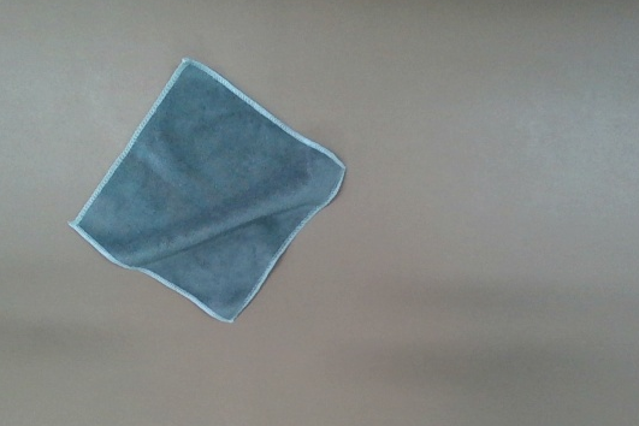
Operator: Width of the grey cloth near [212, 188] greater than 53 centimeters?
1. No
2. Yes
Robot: 1
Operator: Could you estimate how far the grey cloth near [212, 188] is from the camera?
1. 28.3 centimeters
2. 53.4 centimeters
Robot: 2
